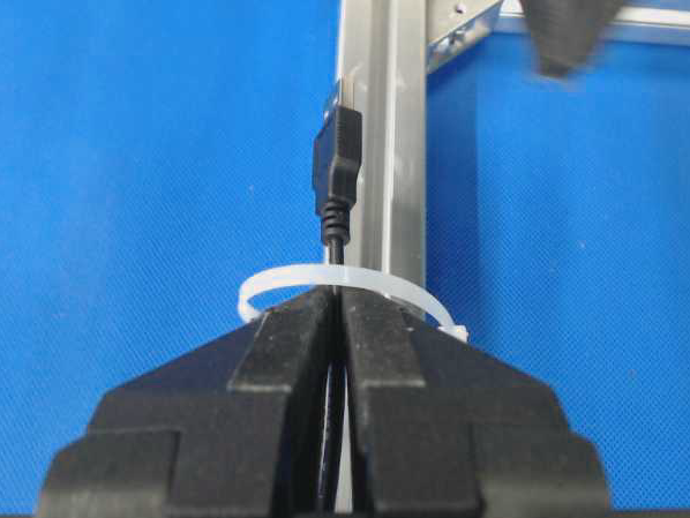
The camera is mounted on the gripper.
lens-to-point at (x=170, y=22) distance (mm) = 284
lens-to-point at (x=0, y=30) distance (mm) = 278
lens-to-point at (x=623, y=229) distance (mm) = 254
lens-to-point at (x=389, y=350) distance (mm) = 112
lens-to-point at (x=186, y=27) distance (mm) = 283
lens-to-point at (x=24, y=376) distance (mm) = 220
the point at (x=517, y=224) depth (from camera) (mm) = 252
3D dist the point at (x=170, y=22) to the point at (x=389, y=350) (mm) = 212
